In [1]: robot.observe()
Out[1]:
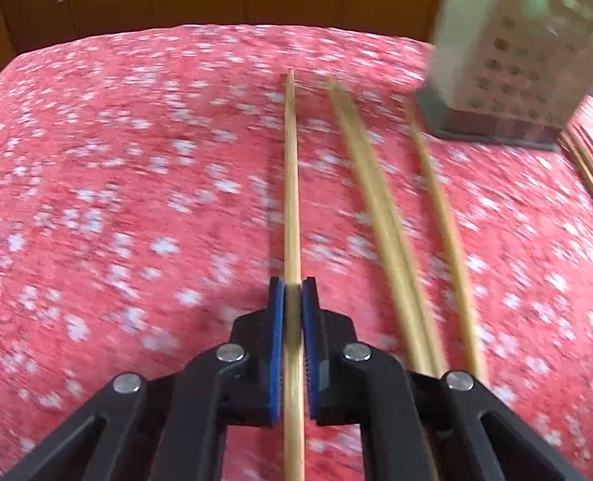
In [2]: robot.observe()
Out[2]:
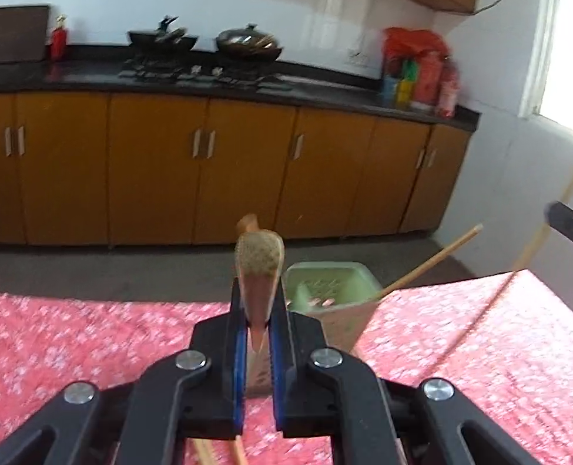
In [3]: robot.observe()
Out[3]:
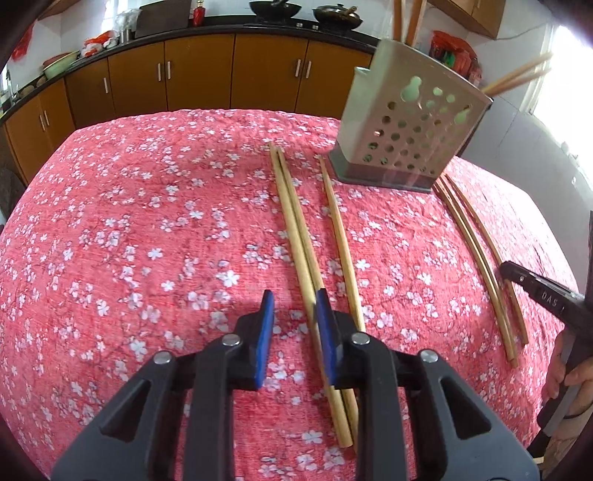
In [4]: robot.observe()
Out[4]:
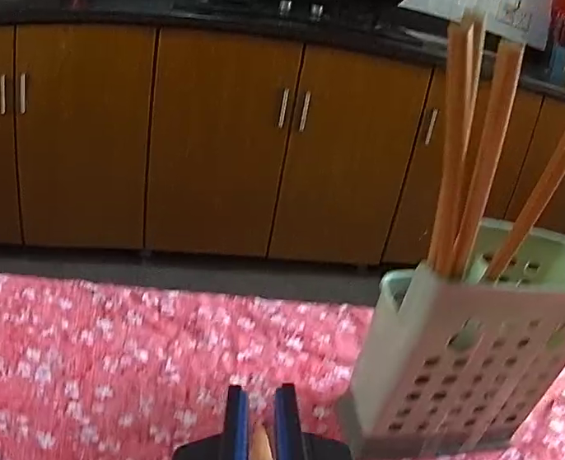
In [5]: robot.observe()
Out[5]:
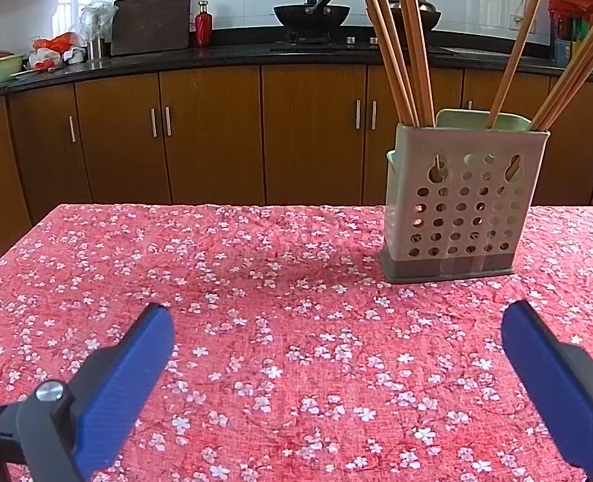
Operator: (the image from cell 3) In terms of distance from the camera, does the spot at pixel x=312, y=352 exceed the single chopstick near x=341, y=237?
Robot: no
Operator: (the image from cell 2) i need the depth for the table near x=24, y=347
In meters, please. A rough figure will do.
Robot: 0.33
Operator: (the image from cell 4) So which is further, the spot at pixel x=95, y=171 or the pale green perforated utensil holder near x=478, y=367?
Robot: spot at pixel x=95, y=171
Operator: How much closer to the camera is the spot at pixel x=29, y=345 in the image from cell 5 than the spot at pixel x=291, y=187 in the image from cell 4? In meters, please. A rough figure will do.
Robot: 1.21
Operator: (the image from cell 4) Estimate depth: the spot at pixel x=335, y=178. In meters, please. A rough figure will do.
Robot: 1.49
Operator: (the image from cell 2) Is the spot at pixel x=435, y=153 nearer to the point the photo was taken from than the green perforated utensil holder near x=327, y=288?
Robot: no
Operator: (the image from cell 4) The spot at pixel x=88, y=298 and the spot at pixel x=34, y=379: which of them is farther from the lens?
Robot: spot at pixel x=88, y=298
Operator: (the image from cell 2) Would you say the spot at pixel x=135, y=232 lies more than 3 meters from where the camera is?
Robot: no
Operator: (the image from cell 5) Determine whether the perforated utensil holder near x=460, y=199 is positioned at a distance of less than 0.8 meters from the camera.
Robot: yes
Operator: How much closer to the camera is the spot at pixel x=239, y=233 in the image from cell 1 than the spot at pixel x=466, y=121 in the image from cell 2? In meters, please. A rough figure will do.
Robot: 1.74
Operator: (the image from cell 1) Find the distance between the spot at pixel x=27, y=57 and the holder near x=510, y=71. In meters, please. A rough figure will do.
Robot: 0.47
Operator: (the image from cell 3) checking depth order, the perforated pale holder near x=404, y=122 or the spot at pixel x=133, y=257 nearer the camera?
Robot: spot at pixel x=133, y=257
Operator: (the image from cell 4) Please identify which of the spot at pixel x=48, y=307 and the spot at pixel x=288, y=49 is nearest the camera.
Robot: spot at pixel x=48, y=307
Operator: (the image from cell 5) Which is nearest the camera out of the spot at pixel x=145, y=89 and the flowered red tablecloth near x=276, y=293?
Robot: flowered red tablecloth near x=276, y=293
